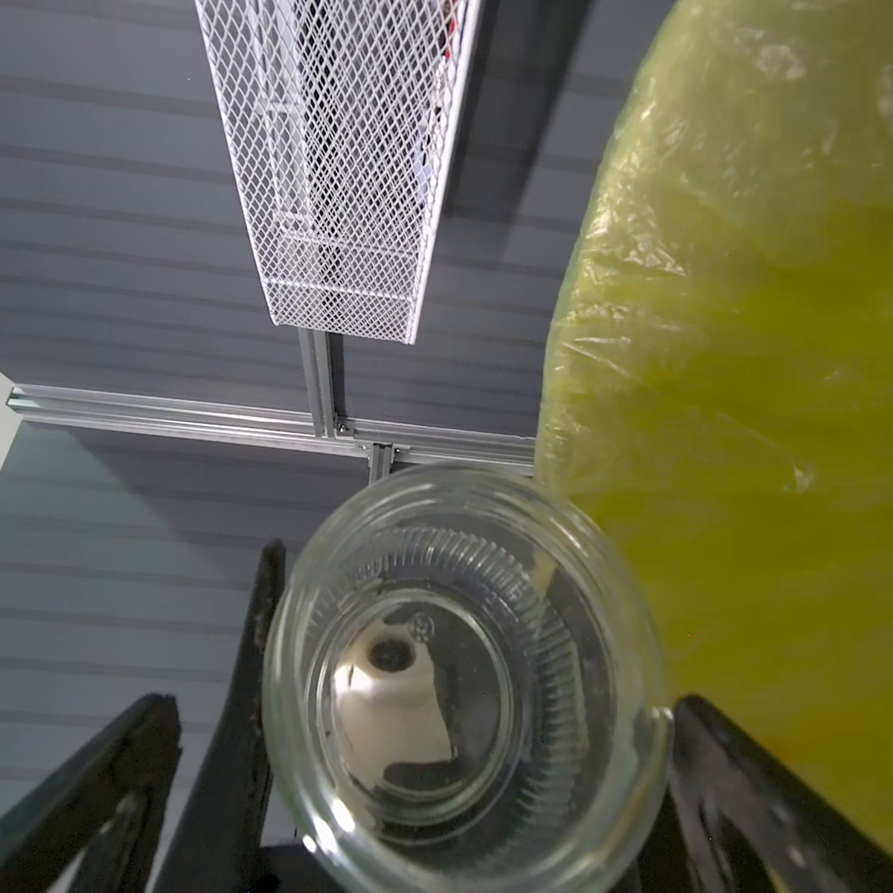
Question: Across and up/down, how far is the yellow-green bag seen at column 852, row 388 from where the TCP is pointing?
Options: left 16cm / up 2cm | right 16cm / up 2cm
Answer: right 16cm / up 2cm

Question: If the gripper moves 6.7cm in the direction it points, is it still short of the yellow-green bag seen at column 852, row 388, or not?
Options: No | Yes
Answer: Yes

